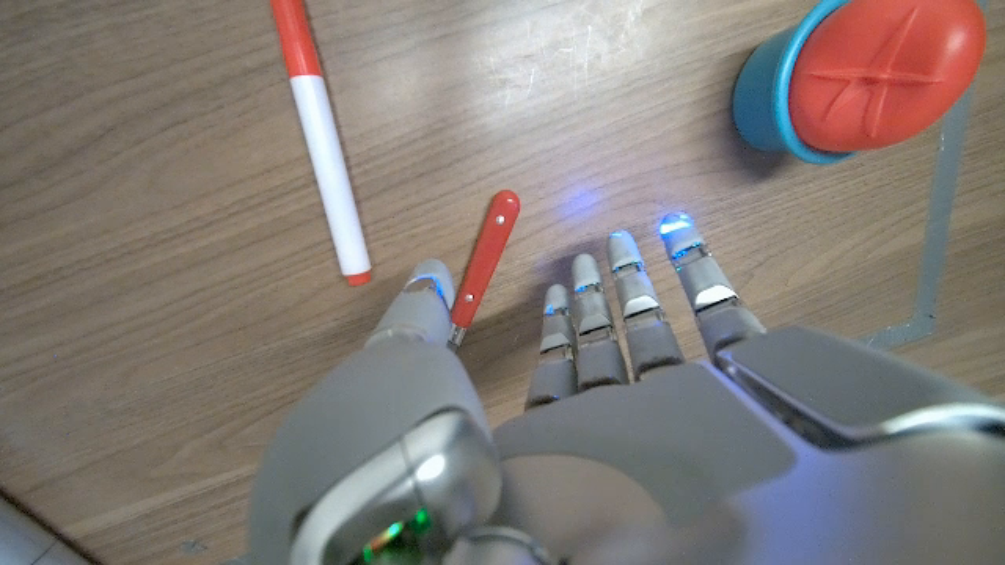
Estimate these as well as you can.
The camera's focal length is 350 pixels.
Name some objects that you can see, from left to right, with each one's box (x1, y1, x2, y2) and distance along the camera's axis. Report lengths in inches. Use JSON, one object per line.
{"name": "red and white marker", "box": [272, 0, 371, 286], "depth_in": 7.0}
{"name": "red and white marker", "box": [449, 190, 520, 350], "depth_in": 8.3}
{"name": "blue cup", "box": [733, 0, 853, 165], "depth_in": 7.5}
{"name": "red plastic lid", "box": [790, 0, 986, 152], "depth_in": 5.9}

